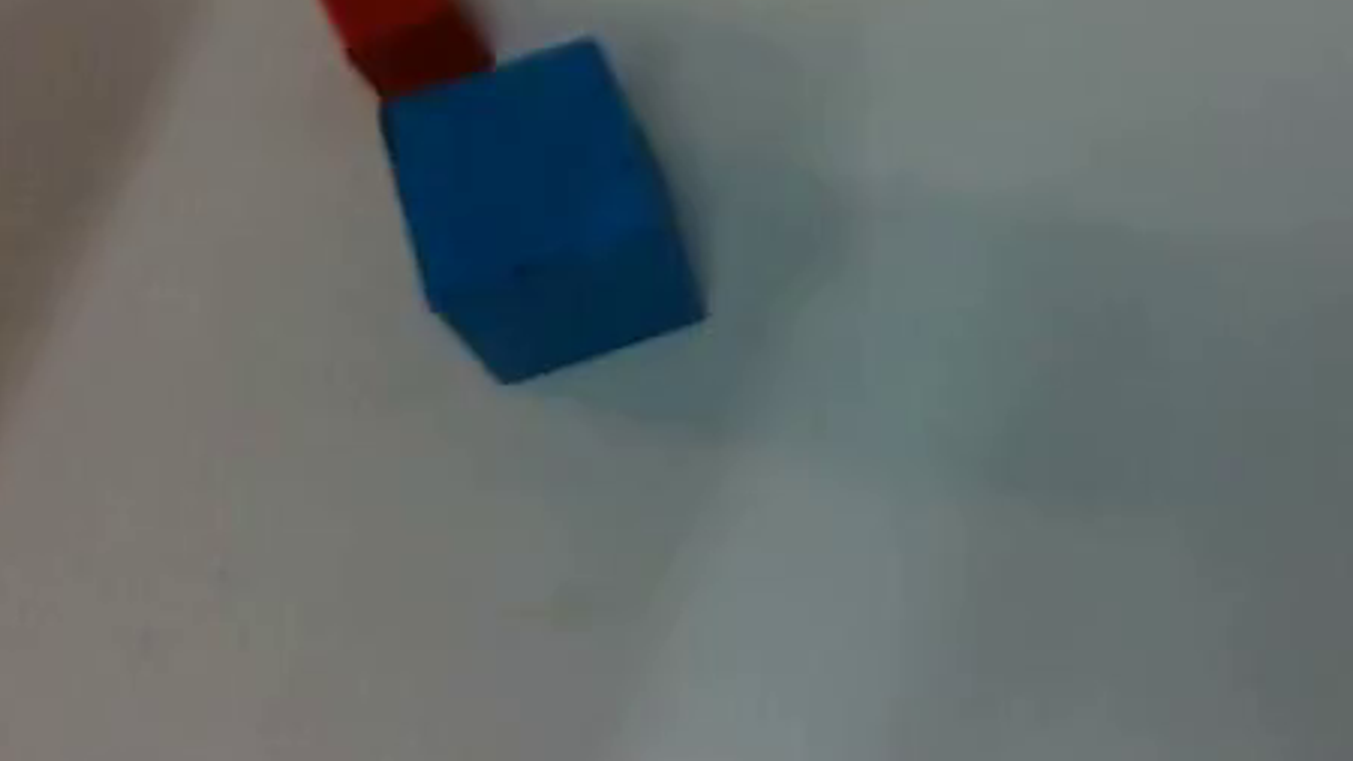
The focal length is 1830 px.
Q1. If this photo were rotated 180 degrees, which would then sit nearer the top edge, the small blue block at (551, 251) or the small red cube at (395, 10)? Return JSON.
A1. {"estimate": "the small blue block"}

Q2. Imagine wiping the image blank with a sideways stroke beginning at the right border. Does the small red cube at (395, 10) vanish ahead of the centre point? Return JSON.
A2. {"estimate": "no"}

